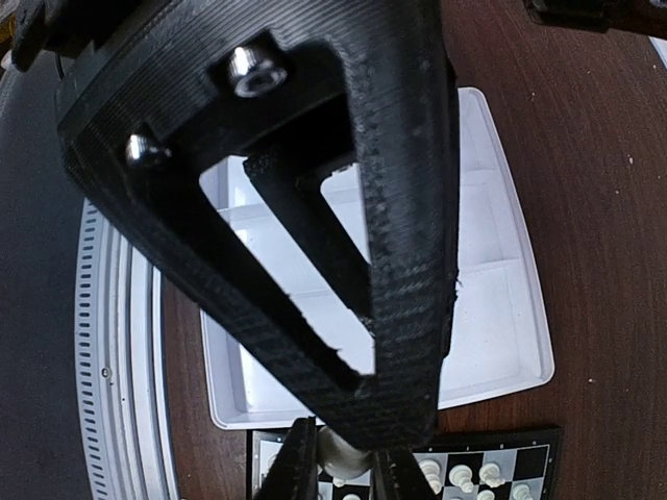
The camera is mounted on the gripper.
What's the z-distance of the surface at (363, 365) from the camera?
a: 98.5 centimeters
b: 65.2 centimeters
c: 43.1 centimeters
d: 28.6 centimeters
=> d
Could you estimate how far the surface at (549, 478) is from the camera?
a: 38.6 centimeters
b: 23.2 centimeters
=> b
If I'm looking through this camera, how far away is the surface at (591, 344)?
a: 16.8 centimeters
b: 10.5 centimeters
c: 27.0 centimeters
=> c
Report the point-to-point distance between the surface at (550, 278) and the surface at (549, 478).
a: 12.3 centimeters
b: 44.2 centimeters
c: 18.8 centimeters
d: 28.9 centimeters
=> c
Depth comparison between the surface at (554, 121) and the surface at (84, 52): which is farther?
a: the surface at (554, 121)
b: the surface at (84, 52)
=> a
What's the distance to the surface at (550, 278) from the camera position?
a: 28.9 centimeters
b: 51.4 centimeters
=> a
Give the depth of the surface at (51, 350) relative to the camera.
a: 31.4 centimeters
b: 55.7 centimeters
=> a
